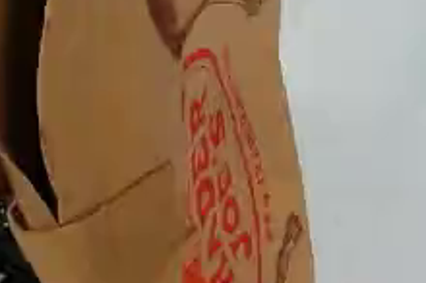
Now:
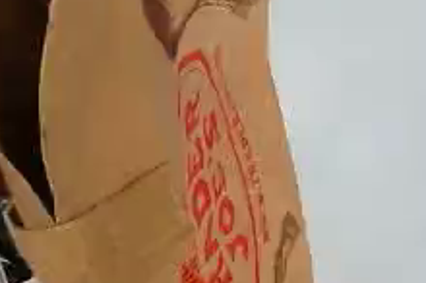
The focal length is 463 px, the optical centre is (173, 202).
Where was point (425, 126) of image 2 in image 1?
out of view
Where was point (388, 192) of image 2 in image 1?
out of view
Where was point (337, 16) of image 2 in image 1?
out of view
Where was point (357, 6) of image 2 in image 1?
out of view
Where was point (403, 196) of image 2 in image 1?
out of view
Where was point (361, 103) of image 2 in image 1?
out of view
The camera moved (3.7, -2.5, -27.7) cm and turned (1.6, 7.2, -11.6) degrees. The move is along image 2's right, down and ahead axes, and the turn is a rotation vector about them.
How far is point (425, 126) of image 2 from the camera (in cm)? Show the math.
Match in image 1: out of view, so can't triangulate
Estimated depth ~ 109.3 cm
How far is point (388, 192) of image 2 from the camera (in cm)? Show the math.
Match in image 1: out of view, so can't triangulate
Estimated depth ~ 113.2 cm
